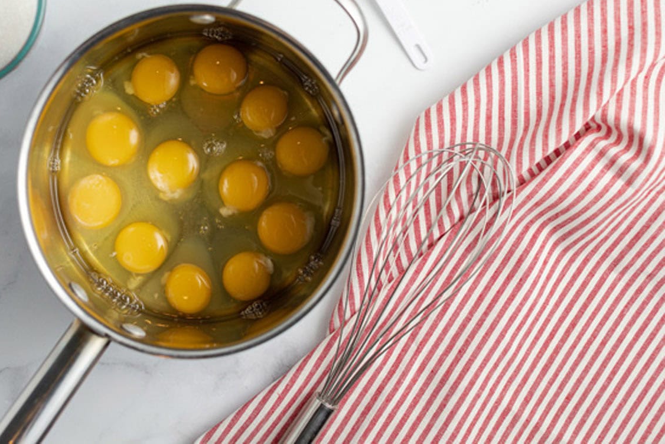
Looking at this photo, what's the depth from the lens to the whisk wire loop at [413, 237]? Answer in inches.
33.4 in
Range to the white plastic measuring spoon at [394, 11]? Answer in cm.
84.7 cm
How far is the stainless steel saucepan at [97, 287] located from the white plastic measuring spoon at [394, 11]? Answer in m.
0.306 m
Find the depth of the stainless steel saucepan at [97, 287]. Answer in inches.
31.4 in
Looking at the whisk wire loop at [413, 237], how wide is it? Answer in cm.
9.5 cm
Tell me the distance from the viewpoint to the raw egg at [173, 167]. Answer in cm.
81.0 cm
